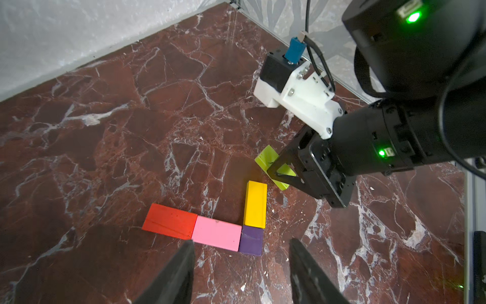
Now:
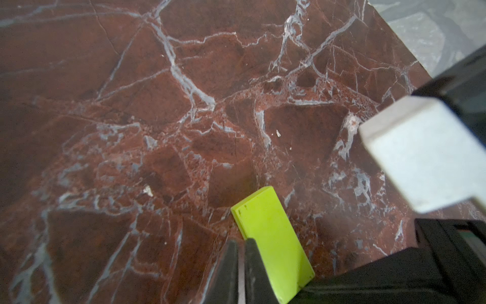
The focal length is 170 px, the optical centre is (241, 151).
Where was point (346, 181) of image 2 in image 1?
[287, 136]
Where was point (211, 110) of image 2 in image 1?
[222, 111]
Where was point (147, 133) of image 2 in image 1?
[199, 119]
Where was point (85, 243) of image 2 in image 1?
[183, 152]
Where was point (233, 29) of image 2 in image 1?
[229, 80]
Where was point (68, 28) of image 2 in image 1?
[170, 88]
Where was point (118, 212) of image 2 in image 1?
[192, 144]
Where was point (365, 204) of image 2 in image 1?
hidden
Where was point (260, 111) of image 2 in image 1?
[243, 110]
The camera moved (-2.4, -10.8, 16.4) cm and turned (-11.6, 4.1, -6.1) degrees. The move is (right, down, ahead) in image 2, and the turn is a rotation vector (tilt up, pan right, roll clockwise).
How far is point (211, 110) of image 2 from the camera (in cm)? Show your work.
In image 1: (222, 111)
Lens distortion: small
With the camera's turn undone = (222, 111) rotated by (11.6, -4.1, 6.1) degrees = (214, 69)
Disparity in y = 69 - 110 = -41 px
Pixels from centre = 69 - 151 = -82 px
Depth = (focal length · move down - pixels from centre · move ahead) / disparity = (170 · (-10.8) - (-82) · 16.4) / (-41) = (-1836 - (-1344.8)) / (-41) = -491.2 / (-41) = 12.0 cm
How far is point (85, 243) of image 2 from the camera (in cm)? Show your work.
In image 1: (183, 152)
Lens distortion: small, but non-square pixels can throw off triangulation
Estimated depth ≈ 9.1 cm
